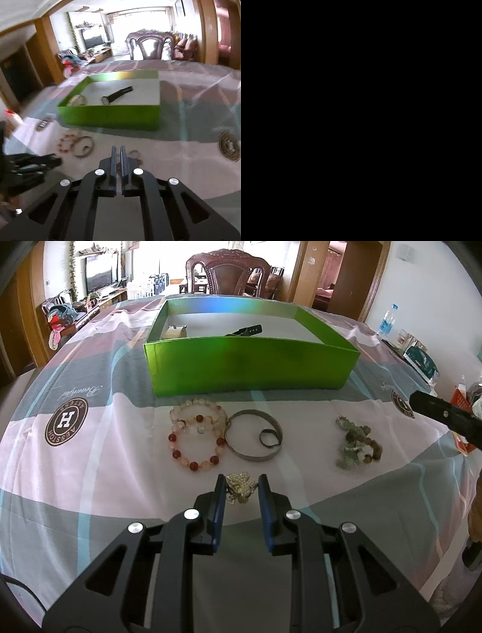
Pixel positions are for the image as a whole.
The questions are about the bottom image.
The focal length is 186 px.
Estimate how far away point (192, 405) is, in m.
0.198
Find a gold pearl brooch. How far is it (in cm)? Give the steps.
Position in the image: (239, 487)
Opposite edges: (241, 472), (242, 504)
Apparent span = √((242 - 241)² + (504 - 472)²) = 32 px
True span ≈ 2.2 cm
Distance from the camera = focal length · true span / apparent span = 186 · 2.2 / 32 = 12.8 cm
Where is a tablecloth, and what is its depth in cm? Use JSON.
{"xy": [90, 470], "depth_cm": 13.4}
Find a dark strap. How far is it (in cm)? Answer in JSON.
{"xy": [247, 331], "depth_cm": 30.3}
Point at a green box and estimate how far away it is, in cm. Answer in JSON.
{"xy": [250, 368], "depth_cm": 19.8}
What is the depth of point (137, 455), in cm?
15.1
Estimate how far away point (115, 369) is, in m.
0.200
